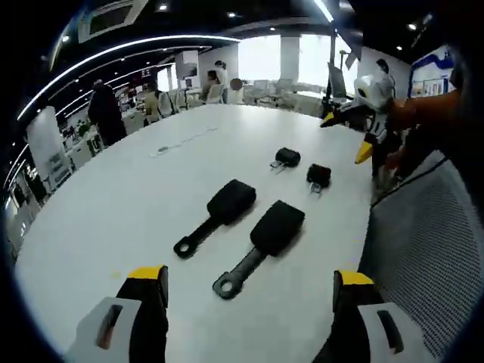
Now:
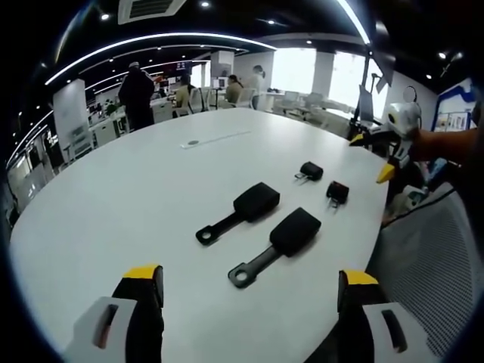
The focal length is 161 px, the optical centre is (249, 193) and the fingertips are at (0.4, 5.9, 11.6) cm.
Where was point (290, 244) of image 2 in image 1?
[274, 242]
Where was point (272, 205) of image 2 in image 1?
[249, 202]
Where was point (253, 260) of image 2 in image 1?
[237, 267]
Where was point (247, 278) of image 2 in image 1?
[233, 288]
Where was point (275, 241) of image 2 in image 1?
[257, 242]
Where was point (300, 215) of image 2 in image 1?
[280, 209]
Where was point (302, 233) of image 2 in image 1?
[285, 228]
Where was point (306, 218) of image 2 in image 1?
[287, 212]
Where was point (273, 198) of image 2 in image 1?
[249, 194]
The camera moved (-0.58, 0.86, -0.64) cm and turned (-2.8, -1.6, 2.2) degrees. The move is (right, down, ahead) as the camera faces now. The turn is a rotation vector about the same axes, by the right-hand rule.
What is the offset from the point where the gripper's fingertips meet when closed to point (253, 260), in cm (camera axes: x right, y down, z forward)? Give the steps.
In image 1: (237, 267)
Lens distortion: small
Without the rotation = (237, 267) rotated by (2.8, 1.6, -2.2) degrees = (244, 258)
Disparity in x = 244 − 253 = -9 px, too small to triangulate
Depth ≈ 20.5 cm
Right of the camera ≈ 0.5 cm
Down from the camera ≈ 9.1 cm
From the fingertips = (right, down, depth) − fingertips = (0.5, 9.1, 20.5) − (0.4, 5.9, 11.6) = (0.1, 3.2, 8.9) cm
Is that point where the fingertips would close? no
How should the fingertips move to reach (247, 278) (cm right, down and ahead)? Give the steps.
In image 1: (233, 288)
Lens distortion: too large to triangulate
Depth ≈ 18.3 cm
Right of the camera ≈ -0.3 cm
Down from the camera ≈ 10.7 cm
From the fingertips = (right, down, depth) − fingertips = (-0.3, 10.7, 18.3) − (0.4, 5.9, 11.6) = (-0.7, 4.8, 6.7) cm
Is that point where the fingertips would close? no
